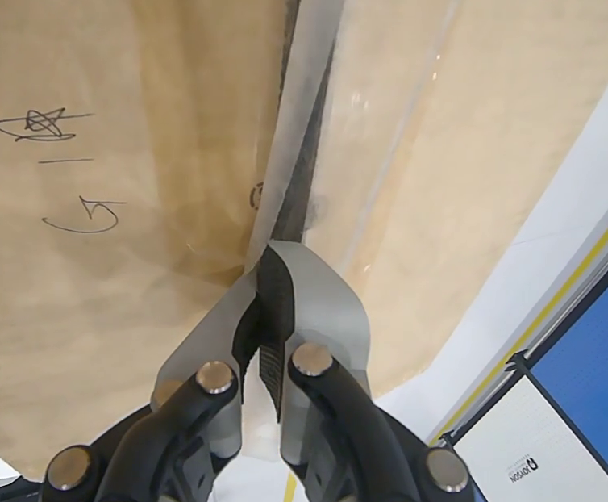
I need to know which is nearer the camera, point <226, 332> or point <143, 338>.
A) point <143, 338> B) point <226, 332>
B

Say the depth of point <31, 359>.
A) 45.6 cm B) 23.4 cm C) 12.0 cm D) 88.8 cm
C

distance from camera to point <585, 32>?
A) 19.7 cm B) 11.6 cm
B

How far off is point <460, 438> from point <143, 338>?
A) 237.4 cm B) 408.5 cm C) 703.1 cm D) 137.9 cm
B

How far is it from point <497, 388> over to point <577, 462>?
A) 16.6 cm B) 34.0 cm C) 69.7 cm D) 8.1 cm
C

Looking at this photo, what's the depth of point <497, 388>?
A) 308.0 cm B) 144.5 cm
A

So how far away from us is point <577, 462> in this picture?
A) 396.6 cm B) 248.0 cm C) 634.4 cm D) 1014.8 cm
B

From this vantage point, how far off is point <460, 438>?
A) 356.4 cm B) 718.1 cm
A

